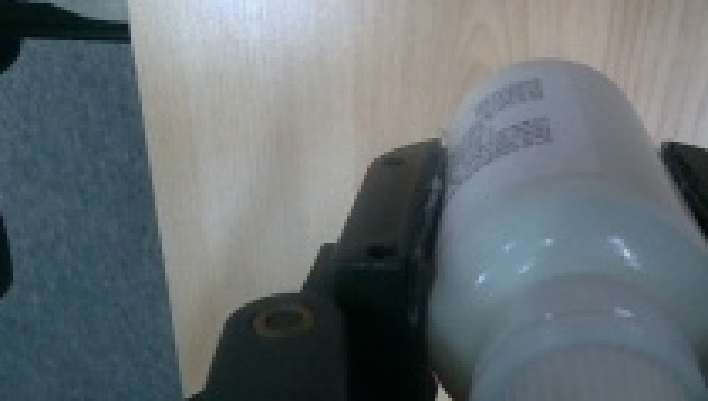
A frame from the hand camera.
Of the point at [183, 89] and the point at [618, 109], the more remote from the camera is the point at [183, 89].
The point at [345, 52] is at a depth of 26.7 centimetres.
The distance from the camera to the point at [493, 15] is 25.3 centimetres.
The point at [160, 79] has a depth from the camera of 28.3 centimetres.
